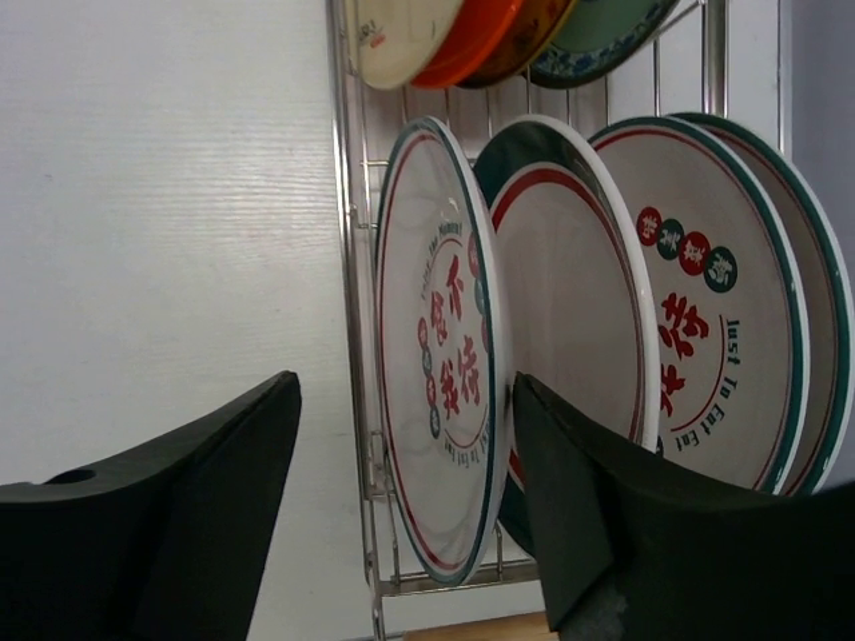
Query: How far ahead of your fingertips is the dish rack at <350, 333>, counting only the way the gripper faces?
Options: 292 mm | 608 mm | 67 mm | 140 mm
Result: 140 mm
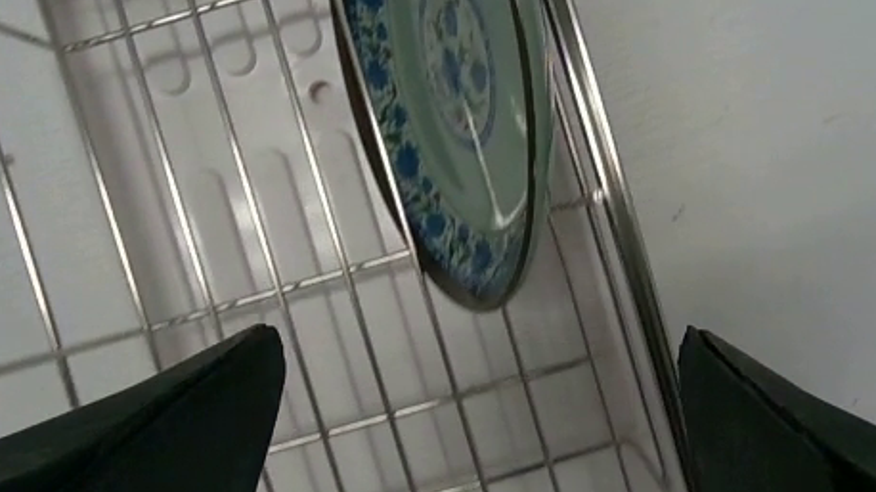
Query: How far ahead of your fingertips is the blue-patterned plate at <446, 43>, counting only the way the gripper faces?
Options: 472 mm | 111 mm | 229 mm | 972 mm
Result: 111 mm
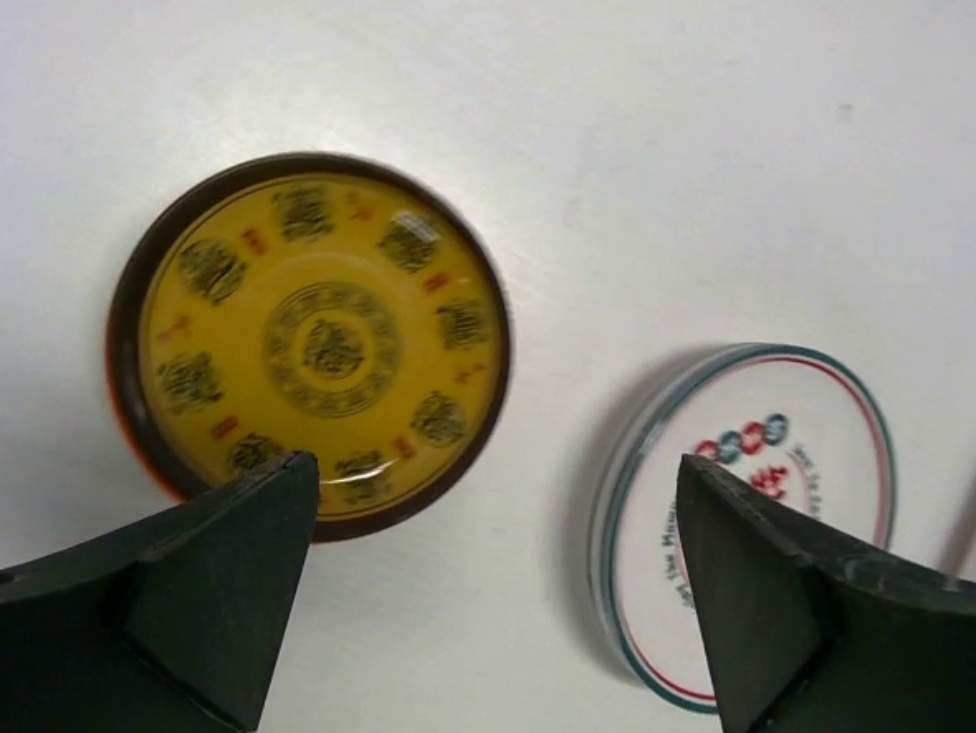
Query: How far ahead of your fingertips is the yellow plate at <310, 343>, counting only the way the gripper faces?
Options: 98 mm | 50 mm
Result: 98 mm
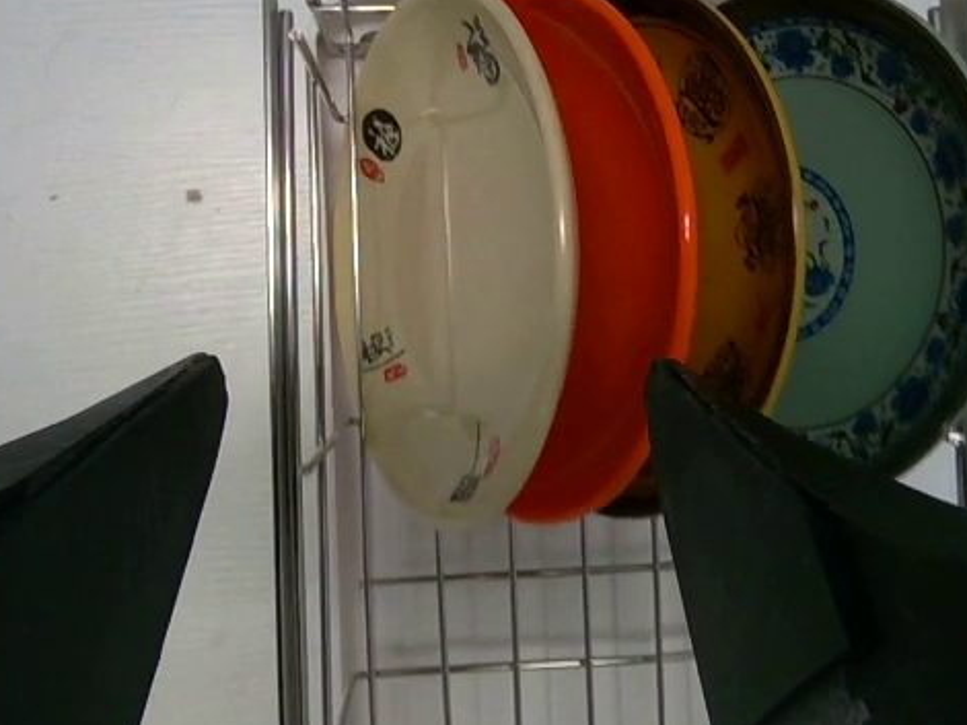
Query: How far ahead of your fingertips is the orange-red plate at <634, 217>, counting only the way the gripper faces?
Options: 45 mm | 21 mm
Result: 45 mm
